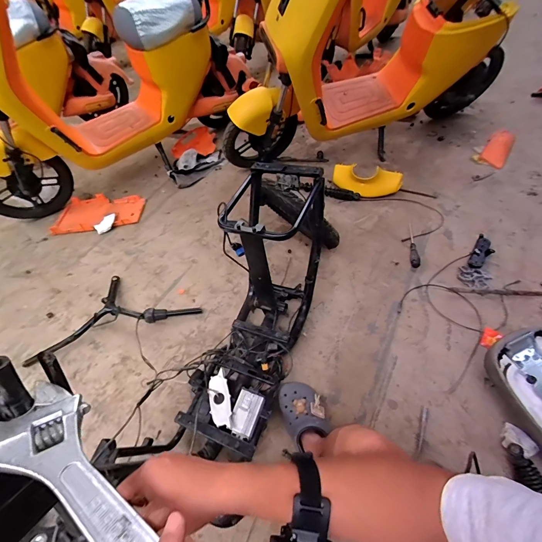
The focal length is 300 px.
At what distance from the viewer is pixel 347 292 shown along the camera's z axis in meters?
1.063

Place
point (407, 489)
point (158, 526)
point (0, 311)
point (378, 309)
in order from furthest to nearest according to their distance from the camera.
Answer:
point (0, 311), point (378, 309), point (407, 489), point (158, 526)

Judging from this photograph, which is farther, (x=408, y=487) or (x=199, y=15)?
(x=199, y=15)

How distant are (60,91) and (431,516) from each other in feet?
7.508

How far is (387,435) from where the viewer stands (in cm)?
77.8

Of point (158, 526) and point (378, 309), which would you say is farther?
point (378, 309)

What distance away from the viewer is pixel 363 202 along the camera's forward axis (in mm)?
1342

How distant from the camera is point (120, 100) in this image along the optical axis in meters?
2.046

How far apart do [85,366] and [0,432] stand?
768 millimetres

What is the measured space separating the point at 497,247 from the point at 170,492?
1309mm

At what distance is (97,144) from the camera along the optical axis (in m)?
1.407

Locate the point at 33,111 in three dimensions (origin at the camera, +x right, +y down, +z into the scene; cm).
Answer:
(-85.4, -57.2, 108.9)

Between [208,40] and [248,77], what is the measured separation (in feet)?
1.255

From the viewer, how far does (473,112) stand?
1.971 m

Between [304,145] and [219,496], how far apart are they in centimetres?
172.6

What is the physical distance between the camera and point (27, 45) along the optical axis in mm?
1487

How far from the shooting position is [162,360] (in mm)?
966

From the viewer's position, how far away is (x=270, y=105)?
122.2cm

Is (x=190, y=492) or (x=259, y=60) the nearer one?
(x=190, y=492)

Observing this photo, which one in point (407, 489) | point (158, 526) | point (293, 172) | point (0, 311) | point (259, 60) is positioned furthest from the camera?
point (259, 60)

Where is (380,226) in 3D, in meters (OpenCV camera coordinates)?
(0.456, -0.187, 1.263)

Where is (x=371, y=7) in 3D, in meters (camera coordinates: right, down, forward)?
(0.678, -1.787, 2.052)

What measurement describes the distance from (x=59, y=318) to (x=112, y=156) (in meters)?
0.777
